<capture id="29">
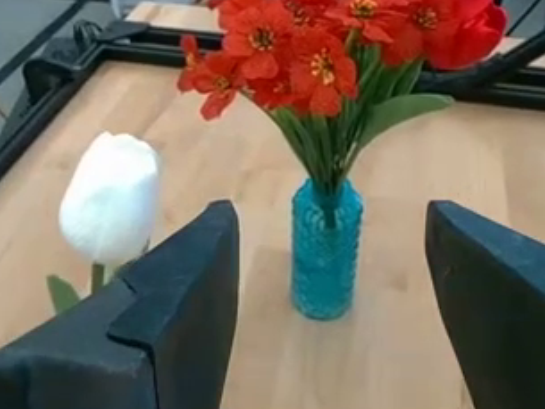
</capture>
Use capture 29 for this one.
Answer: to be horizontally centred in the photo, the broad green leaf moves left.
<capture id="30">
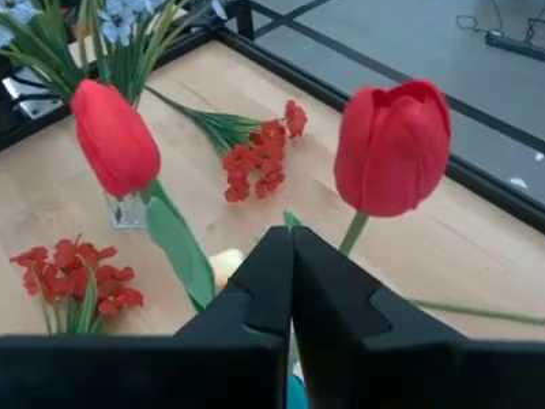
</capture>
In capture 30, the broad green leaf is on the left.
